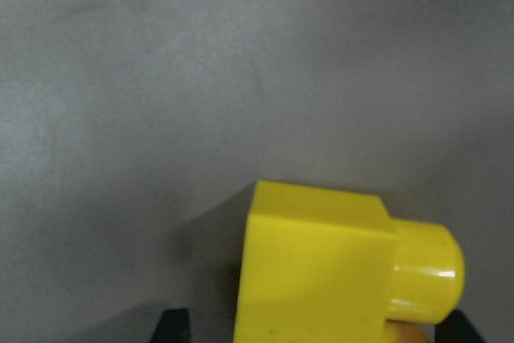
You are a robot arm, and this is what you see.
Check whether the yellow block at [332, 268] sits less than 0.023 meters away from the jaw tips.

No.

